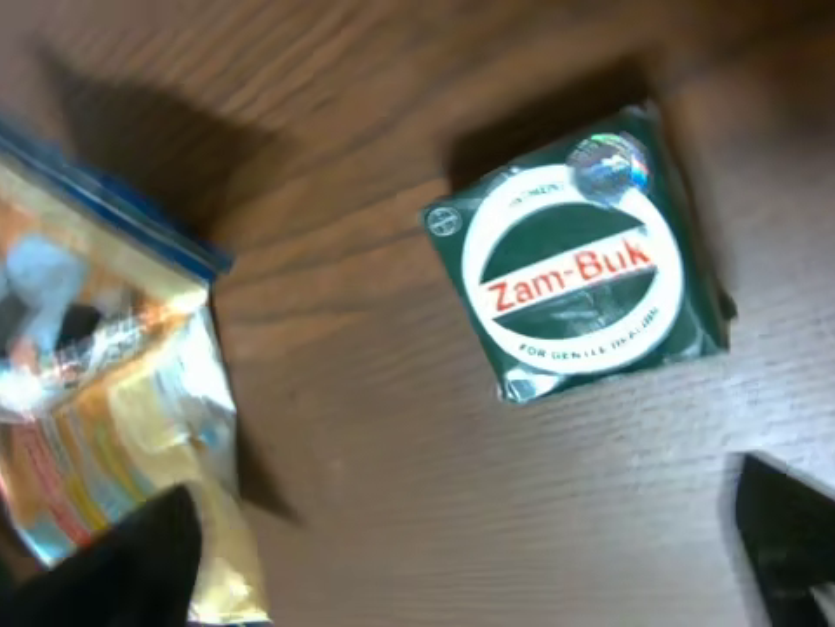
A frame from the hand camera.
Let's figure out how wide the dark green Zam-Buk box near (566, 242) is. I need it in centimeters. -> 5.9
